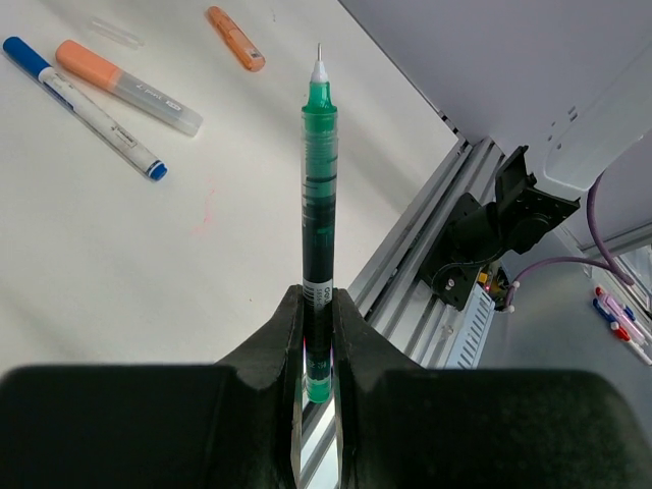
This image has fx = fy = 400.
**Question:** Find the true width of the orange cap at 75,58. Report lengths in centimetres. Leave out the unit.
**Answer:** 2.1

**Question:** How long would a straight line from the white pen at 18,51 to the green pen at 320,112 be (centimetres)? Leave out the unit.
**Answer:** 32.4

